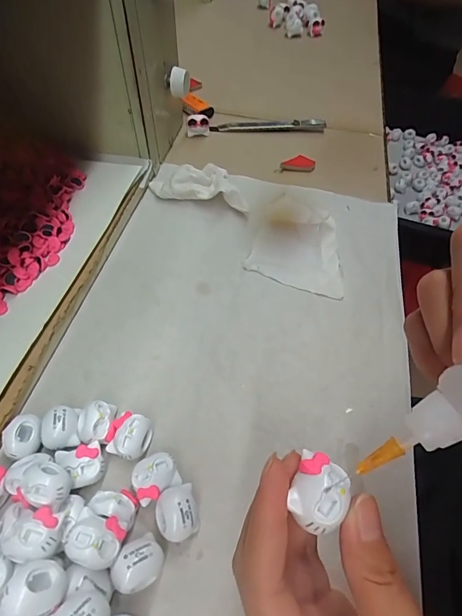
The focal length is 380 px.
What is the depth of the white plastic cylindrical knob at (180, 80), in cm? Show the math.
Opposite edges: (179, 66), (177, 98)
True size ~ 3.0 cm
Size in pixels = sqrt((179 - 177)**2 + (98 - 66)**2) = 32 px
Depth = focal length * true size / size in pixels = 380 * 3.0 / 32 = 35.6 cm
